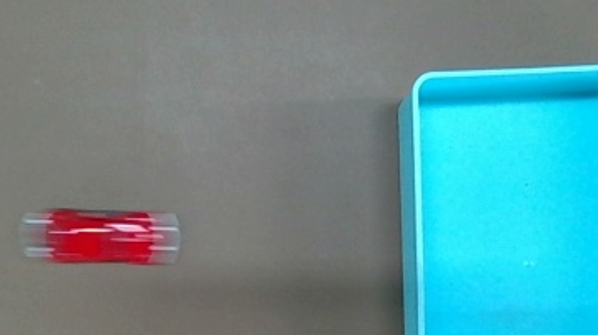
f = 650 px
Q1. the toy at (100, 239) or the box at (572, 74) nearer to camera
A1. The box is closer to the camera.

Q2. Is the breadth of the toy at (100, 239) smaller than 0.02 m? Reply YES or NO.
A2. NO

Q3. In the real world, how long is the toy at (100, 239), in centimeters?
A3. Around 13.6 cm, longest side.

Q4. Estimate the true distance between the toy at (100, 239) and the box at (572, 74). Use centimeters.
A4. approx 40.1 cm

